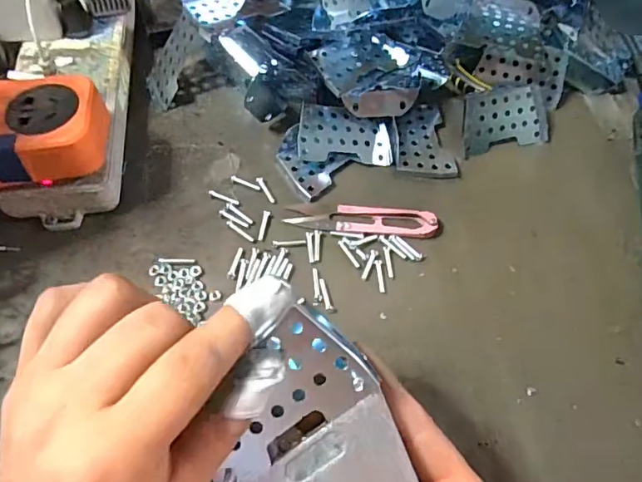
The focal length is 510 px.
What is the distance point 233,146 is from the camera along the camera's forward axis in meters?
0.384

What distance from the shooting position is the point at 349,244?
34.1cm

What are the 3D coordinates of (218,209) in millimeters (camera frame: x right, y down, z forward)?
(-71, -22, 352)

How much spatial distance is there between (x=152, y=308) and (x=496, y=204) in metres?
0.278

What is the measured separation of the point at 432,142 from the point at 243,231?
160 millimetres

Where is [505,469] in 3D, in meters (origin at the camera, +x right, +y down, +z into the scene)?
(0.101, 0.125, 0.277)

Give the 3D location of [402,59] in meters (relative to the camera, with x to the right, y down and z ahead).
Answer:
(0.061, -0.136, 0.380)

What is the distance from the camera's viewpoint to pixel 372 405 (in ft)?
0.623

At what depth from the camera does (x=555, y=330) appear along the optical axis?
12.62 inches

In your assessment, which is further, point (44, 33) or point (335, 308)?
point (44, 33)

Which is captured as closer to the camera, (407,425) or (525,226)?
(407,425)

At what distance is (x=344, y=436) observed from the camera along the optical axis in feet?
0.625

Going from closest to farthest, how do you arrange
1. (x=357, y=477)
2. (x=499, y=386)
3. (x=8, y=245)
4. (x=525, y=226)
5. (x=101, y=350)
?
(x=101, y=350) < (x=357, y=477) < (x=499, y=386) < (x=8, y=245) < (x=525, y=226)

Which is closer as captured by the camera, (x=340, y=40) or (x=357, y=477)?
(x=357, y=477)

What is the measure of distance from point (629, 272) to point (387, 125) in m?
0.196

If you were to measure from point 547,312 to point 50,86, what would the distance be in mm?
344

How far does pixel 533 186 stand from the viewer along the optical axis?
38.5cm

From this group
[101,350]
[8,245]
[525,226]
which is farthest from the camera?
[525,226]

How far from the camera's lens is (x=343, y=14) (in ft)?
1.252

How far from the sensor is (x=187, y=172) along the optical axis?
0.369 meters

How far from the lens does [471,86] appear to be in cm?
41.1

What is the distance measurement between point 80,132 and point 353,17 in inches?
8.42

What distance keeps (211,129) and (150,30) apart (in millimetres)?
114
